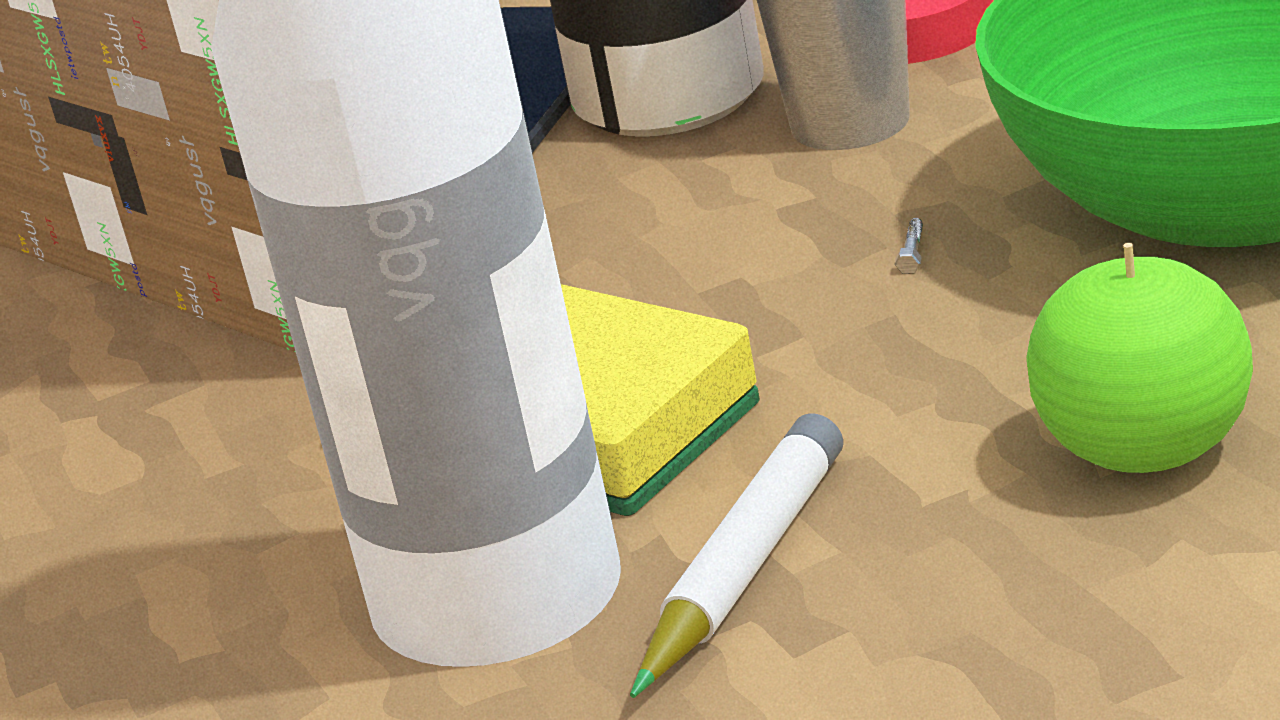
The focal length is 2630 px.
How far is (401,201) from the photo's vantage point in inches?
26.61

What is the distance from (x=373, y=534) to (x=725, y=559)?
100 mm

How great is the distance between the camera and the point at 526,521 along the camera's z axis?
2.401 ft

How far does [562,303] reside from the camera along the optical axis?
28.82 inches

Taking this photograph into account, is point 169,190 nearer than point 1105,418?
No

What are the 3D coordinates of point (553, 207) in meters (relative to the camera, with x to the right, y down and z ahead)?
(-0.033, -0.057, 0.990)

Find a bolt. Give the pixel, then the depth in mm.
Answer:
(910, 249), 899 mm

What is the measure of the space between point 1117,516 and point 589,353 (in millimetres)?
177

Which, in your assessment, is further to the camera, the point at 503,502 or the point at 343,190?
the point at 503,502

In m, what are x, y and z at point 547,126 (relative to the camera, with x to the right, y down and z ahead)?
(-0.037, -0.092, 1.043)

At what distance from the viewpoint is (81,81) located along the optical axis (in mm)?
937

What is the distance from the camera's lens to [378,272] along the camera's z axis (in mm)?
686

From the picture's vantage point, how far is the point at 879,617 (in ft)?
2.420

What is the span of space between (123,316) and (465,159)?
0.332 meters

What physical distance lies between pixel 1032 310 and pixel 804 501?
12.9cm

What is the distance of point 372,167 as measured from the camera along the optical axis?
670mm

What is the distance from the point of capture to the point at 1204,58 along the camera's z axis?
3.120 ft

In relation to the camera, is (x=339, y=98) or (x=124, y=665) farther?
(x=124, y=665)
